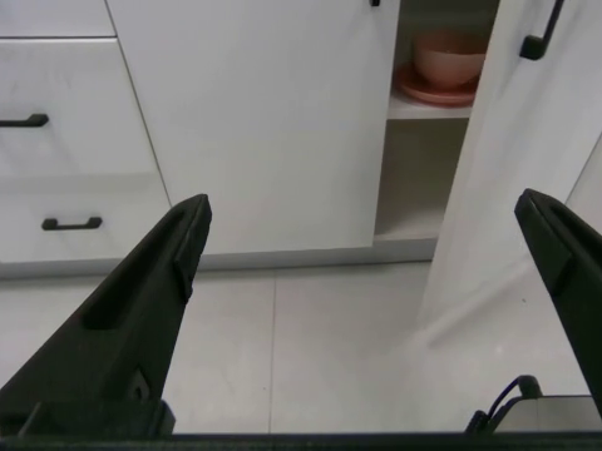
Prompt: distance the spot at [212, 283] and the pink bowl seen at [449, 57]
Roughly is fine.
Response: 26 in

Prompt: Please determine whether the spot at [363, 173] is closer to the camera than the spot at [42, 58].
Response: nope

Prompt: What is the depth value of the pink bowl seen at [449, 57]? Roughly is fine.
Response: 26 in

Prompt: So how far away from us is the pink plate seen at [437, 90] in this picture? Roughly is fine.
Response: 28 in

Prompt: Is the camera more than 60 in away from the spot at [448, 74]?
Response: nope

Prompt: Guess how far the spot at [212, 283] is from the lens. Roughly is fine.
Response: 37 in

Prompt: Measure the pink plate seen at [437, 90] to the spot at [42, 58], straight line. Roughly is fine.
Response: 24 in

